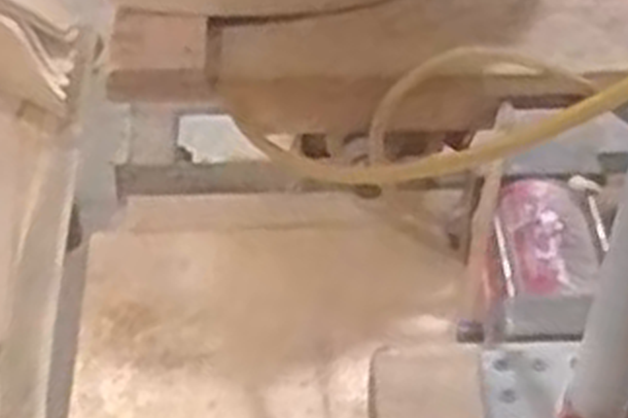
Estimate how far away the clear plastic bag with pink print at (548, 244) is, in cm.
82.7
